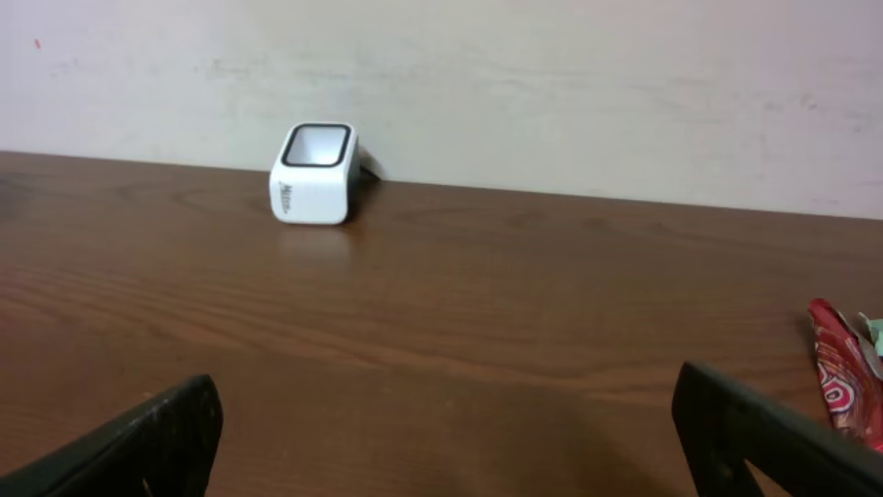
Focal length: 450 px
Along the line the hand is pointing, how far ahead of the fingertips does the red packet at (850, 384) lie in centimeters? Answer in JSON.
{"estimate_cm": 17.4}
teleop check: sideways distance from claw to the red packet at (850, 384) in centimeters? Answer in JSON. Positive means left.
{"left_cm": -29.0}
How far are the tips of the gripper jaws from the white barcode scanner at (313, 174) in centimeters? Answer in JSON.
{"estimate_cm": 42.7}
